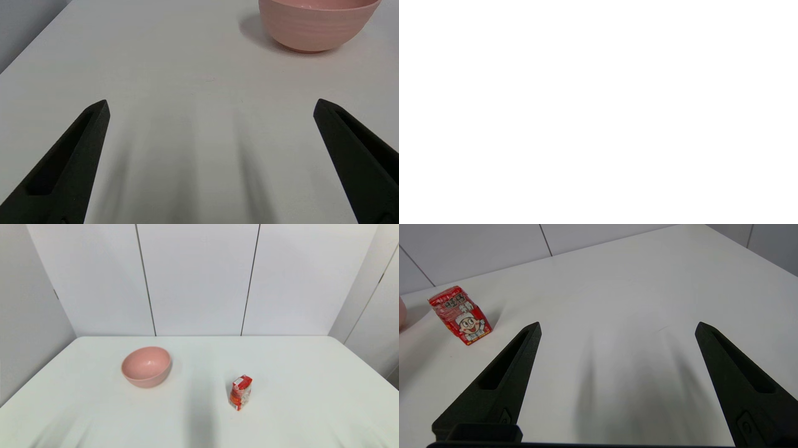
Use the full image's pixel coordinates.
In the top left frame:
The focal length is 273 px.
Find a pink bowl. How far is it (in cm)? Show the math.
Position in the image: (317, 10)
Edge pixels: (260, 13), (373, 13)
Span in pixels = 373 - 260 = 113 px
True span ≈ 12.8 cm
Depth = focal length * true span / span in pixels = 273 * 12.8 / 113 = 30.9 cm
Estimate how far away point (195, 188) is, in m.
0.212
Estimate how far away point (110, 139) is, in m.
0.255
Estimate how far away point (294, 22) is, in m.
0.316
